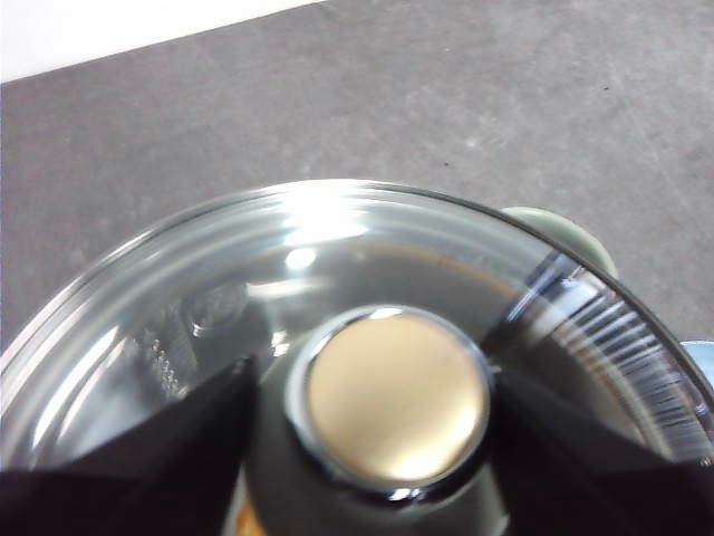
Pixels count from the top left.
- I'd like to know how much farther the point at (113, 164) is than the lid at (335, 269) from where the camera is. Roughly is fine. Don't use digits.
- eight inches
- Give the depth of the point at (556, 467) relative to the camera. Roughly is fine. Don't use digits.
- three inches
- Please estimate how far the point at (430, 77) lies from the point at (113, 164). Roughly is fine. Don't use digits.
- thirteen inches
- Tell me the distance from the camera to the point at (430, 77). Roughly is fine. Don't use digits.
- twenty-one inches
